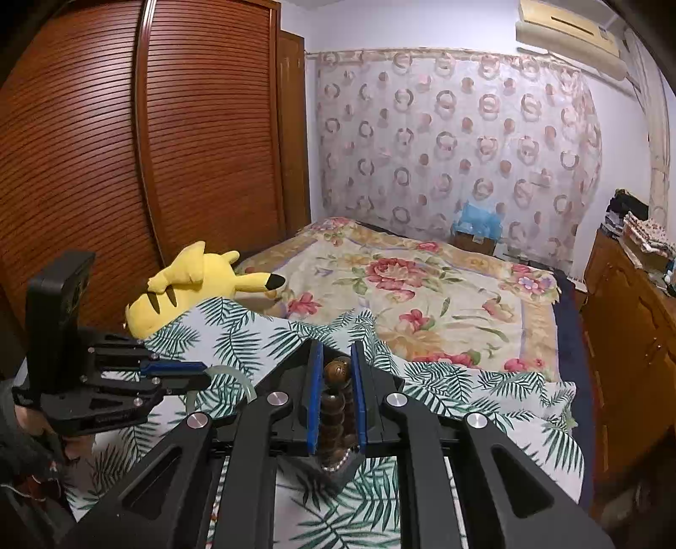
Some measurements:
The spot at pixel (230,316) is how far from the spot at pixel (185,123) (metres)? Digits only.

0.839

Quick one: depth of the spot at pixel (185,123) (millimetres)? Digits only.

736

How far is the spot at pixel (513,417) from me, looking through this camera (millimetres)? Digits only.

238

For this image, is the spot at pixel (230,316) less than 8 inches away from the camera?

No.

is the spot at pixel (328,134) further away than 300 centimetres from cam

No.

